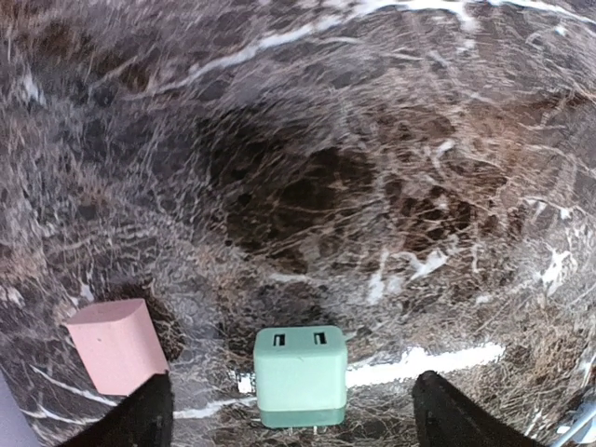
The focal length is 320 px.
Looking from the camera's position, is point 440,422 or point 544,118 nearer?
point 440,422

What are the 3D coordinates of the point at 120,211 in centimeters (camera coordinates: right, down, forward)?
(-8.2, -0.6, 14.0)

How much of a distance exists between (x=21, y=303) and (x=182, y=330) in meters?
0.118

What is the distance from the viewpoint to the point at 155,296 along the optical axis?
0.147 metres

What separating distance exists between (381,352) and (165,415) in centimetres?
11.0

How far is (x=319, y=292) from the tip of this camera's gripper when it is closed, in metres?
0.059

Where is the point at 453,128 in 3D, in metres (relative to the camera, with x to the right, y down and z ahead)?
(0.076, -0.045, 0.132)

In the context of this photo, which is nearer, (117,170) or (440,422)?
(440,422)

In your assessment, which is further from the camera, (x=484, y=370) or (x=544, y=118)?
(x=484, y=370)

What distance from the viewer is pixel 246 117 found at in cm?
13.2

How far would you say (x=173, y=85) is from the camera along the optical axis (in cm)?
12.9

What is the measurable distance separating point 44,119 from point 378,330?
0.209m

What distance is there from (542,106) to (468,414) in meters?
0.159

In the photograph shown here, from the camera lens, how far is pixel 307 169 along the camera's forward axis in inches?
5.35

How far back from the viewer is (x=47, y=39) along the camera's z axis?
0.122 meters

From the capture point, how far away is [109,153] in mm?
135

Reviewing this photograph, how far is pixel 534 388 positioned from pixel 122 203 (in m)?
0.285

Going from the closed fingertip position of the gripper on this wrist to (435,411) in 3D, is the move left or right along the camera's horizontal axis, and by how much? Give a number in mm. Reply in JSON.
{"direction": "right", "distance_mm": 41}

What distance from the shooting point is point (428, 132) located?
0.132 metres

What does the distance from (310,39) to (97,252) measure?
146 mm

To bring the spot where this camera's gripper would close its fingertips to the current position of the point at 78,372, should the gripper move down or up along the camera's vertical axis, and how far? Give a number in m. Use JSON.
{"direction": "down", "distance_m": 0.041}

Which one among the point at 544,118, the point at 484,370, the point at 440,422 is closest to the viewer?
the point at 440,422

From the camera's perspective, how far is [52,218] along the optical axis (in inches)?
5.54

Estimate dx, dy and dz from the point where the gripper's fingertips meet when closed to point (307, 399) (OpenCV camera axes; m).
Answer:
(0.005, 0.023, 0.034)

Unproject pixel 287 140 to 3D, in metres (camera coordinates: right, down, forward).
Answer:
(-0.001, -0.036, 0.134)

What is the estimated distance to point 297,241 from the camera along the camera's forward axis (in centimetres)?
14.2

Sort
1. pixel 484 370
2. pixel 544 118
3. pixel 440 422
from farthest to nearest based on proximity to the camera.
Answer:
pixel 484 370 → pixel 544 118 → pixel 440 422
